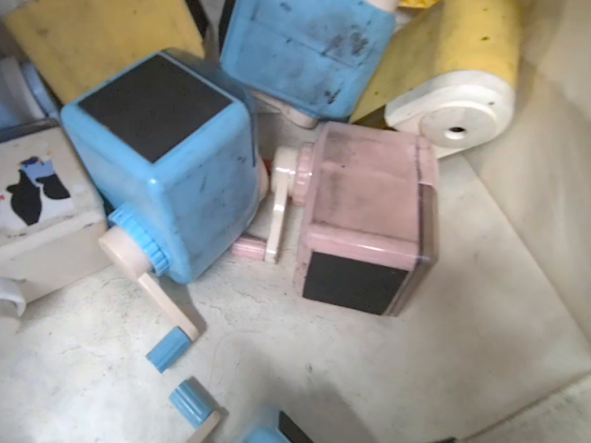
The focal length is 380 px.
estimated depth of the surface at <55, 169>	0.160m
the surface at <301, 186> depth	0.195m
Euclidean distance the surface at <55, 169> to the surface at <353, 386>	0.162m
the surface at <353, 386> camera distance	0.181m
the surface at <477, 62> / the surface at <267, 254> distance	0.127m
